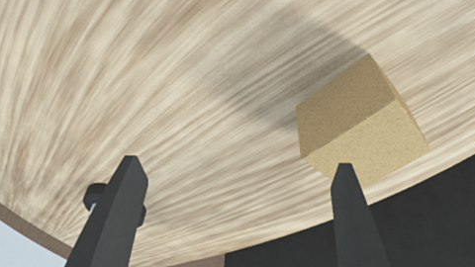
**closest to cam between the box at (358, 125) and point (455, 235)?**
the box at (358, 125)

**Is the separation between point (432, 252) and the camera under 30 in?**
yes

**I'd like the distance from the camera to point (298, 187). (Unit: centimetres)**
29 cm

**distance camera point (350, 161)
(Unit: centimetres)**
17 cm

